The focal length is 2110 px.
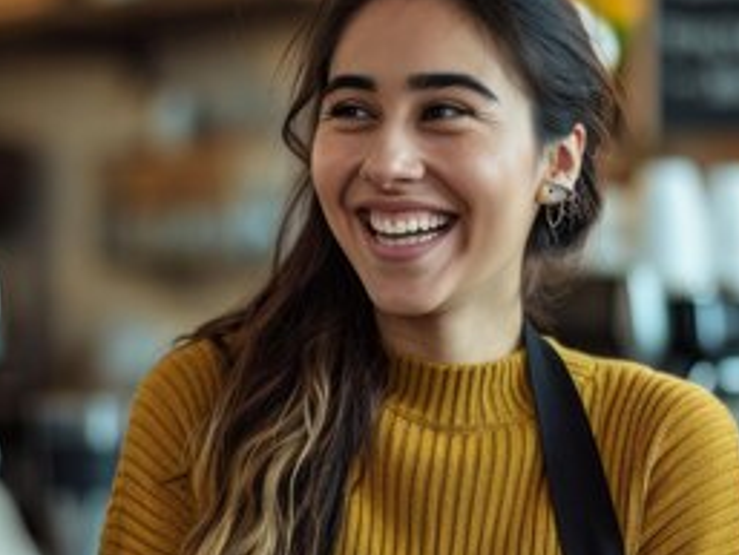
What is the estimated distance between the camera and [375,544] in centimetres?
168

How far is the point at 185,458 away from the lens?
5.61ft

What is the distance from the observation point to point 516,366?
177 cm

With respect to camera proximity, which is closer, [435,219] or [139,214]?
[435,219]

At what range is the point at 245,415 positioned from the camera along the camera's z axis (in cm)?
171

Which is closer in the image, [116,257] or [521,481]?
[521,481]

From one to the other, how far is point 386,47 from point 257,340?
27 centimetres

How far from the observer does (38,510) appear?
12.7ft

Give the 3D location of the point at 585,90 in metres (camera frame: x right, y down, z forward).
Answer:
(0.18, -0.16, 1.81)

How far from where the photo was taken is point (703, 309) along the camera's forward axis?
9.96 ft

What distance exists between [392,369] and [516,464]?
139 millimetres

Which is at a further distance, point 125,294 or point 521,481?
point 125,294

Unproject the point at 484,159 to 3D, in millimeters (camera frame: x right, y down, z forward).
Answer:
(92, -94, 1692)

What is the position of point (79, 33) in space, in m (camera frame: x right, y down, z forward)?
(-0.86, -0.72, 6.25)

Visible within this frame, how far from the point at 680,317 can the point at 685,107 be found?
198 cm

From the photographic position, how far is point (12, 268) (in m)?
6.73

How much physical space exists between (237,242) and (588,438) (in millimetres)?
3859

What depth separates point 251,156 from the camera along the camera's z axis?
5.53 metres

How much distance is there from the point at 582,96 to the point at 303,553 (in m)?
0.47

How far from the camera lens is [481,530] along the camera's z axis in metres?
1.67

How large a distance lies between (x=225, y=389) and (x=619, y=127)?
471 mm
